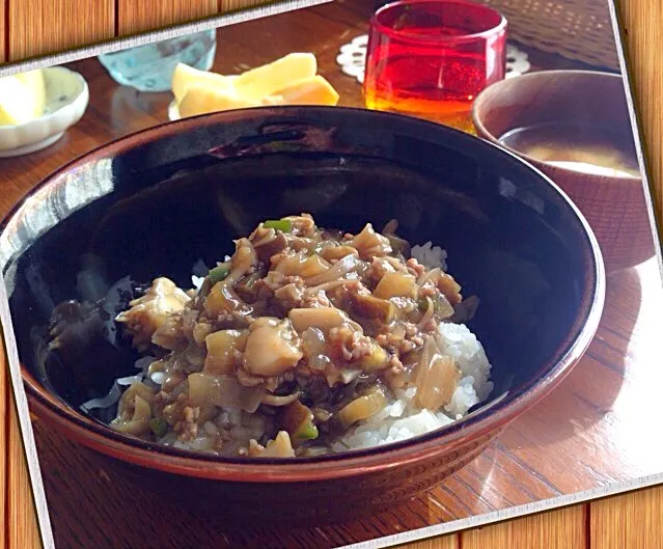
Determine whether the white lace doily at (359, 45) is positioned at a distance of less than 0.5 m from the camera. No.
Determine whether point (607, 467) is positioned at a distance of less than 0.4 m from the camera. No.
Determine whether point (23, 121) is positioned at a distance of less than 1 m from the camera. Yes.
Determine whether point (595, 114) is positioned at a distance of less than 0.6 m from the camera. No.
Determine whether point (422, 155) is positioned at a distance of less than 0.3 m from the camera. No.
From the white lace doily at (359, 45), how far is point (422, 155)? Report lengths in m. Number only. 0.070
